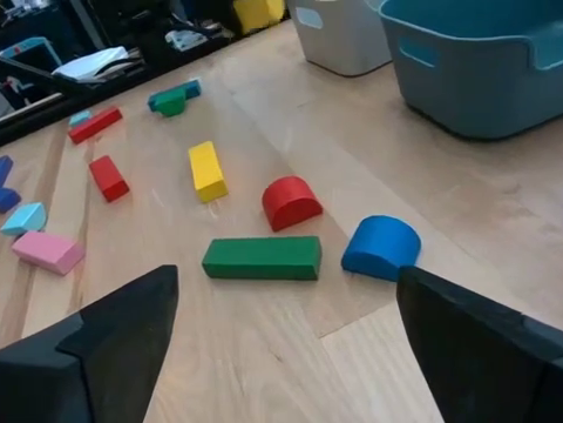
Question: If I poke the right side of the blue half-round block at x=384, y=247, as seen in the image, does it move closer to the green bar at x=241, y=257?
Answer: yes

Question: If the green bar is dragged toward the blue half-round block at x=384, y=247, which side of the green bar trails, left or right?
Answer: left

